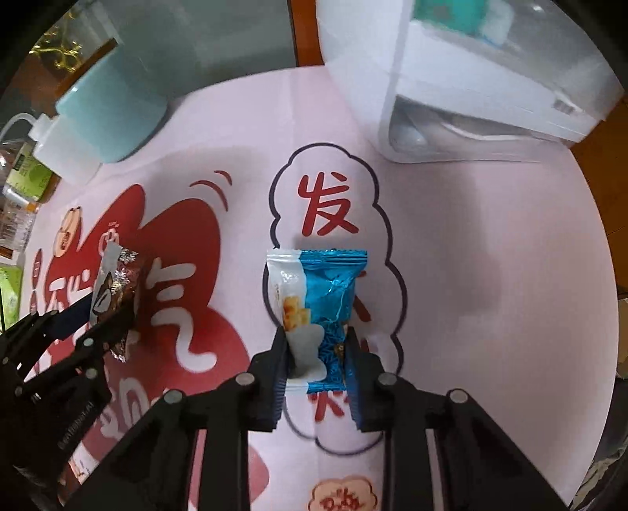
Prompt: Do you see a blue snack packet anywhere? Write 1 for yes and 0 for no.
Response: 1

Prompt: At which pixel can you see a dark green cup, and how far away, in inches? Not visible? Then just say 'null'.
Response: null

